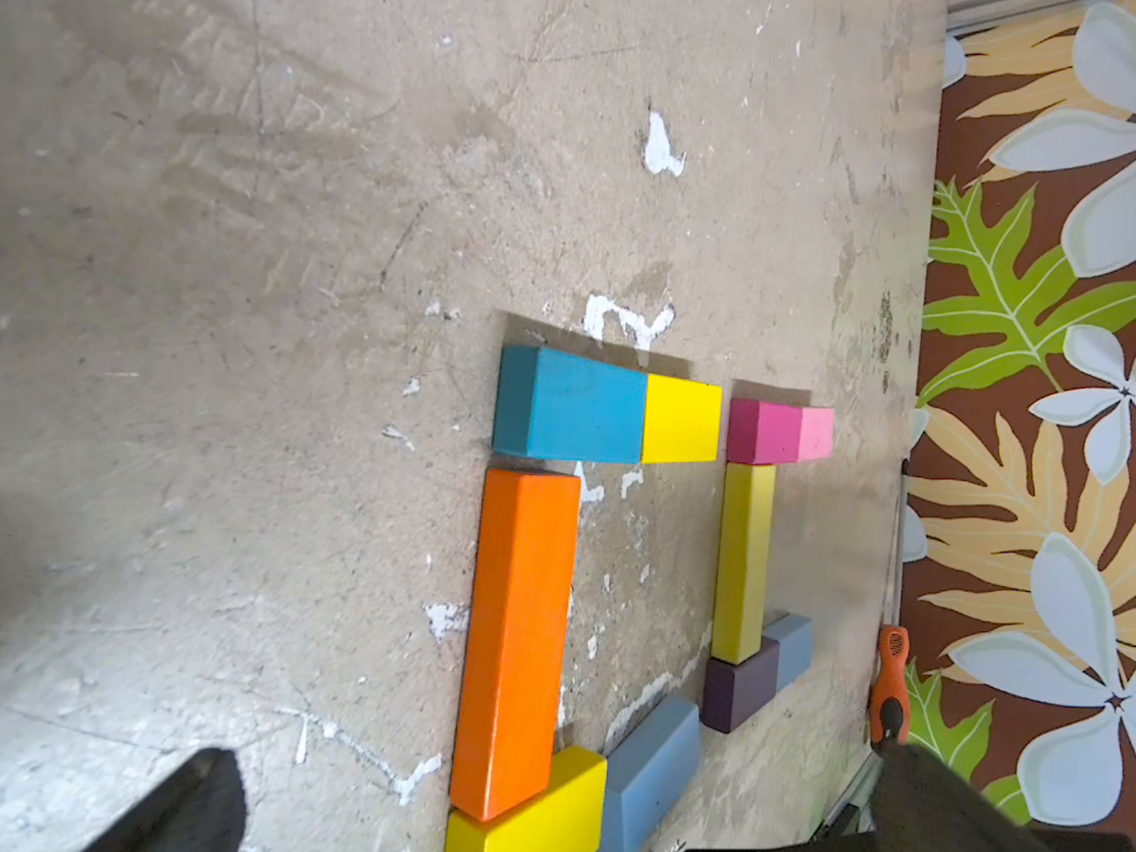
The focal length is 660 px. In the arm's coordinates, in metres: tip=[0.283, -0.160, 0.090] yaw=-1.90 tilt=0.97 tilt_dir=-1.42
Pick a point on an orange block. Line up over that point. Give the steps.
Orange block: pixel (516, 638)
Spot straight below the gripper: (279, 644)
Gap right in the image ~ 0.061 m
Gap up in the image ~ -0.015 m
Image right, in the arm's axes = (cos(yaw), sin(yaw)) = (cos(-1.90), sin(-1.90)) = (-0.323, -0.946)
Image up, in the arm's axes = (-sin(yaw), cos(yaw)) = (0.946, -0.323)
Move = gap right * image right + gap up * image up = 0.061 * (-0.323, -0.946) + (-0.015) * (0.946, -0.323) = (-0.034, -0.053) m
Goal = tip + move = (0.283, -0.160) + (-0.034, -0.053) = (0.249, -0.213) m
Length of the move = sqrt((-0.034)**2 + (-0.053)**2) = 0.063 m
Lined up already (within 0.02 m)? 0.063 >= 0.02, so no
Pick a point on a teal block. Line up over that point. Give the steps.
Teal block: pixel (568, 404)
Spot straight below the gripper: (279, 644)
Gap right in the image ~ 0.082 m
Gap up in the image ~ 0.045 m
Image right, in the arm's axes = (cos(yaw), sin(yaw)) = (cos(-1.90), sin(-1.90)) = (-0.323, -0.946)
Image up, in the arm's axes = (-sin(yaw), cos(yaw)) = (0.946, -0.323)
Move = gap right * image right + gap up * image up = 0.082 * (-0.323, -0.946) + 0.045 * (0.946, -0.323) = (0.016, -0.092) m
Goal = tip + move = (0.283, -0.160) + (0.016, -0.092) = (0.299, -0.252) m
Length of the move = sqrt(0.016**2 + (-0.092)**2) = 0.093 m
Lined up already (within 0.02 m)? 0.093 >= 0.02, so no
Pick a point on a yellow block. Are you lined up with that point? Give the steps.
Yellow block: pixel (520, 844)
Spot straight below the gripper: (279, 644)
Gap right in the image ~ 0.063 m
Gap up in the image ~ -0.074 m
Image right, in the arm's axes = (cos(yaw), sin(yaw)) = (cos(-1.90), sin(-1.90)) = (-0.323, -0.946)
Image up, in the arm's axes = (-sin(yaw), cos(yaw)) = (0.946, -0.323)
Move = gap right * image right + gap up * image up = 0.063 * (-0.323, -0.946) + (-0.074) * (0.946, -0.323) = (-0.090, -0.036) m
Goal = tip + move = (0.283, -0.160) + (-0.090, -0.036) = (0.193, -0.196) m
Length of the move = sqrt((-0.090)**2 + (-0.036)**2) = 0.097 m
Lined up (within 0.02 m)? 0.097 >= 0.02, so no
